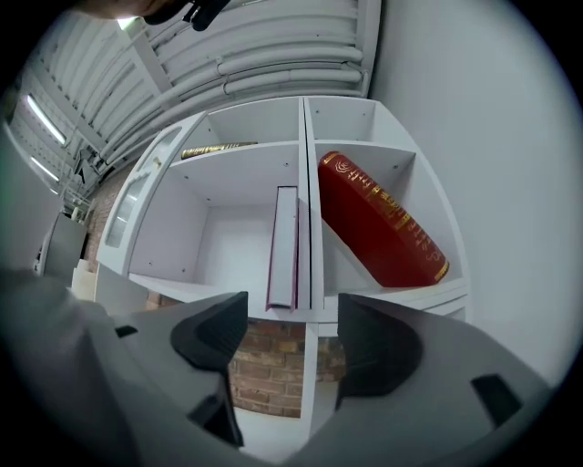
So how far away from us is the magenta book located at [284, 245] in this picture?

16.0 centimeters

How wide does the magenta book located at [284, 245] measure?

3.0 centimeters

